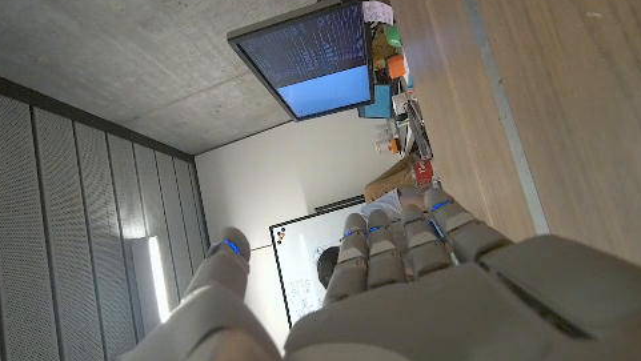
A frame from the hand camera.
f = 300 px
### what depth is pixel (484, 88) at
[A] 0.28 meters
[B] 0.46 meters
[A] 0.28 meters

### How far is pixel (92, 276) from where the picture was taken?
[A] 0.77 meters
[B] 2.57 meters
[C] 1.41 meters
[C] 1.41 meters

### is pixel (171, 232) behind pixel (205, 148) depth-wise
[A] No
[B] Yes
[A] No

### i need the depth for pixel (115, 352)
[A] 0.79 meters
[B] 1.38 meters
[B] 1.38 meters

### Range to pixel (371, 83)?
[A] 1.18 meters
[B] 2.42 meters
[A] 1.18 meters

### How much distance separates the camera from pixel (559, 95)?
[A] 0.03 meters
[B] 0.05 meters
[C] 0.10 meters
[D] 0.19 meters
[D] 0.19 meters

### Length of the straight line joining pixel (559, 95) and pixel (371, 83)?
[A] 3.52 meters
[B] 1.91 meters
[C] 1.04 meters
[C] 1.04 meters

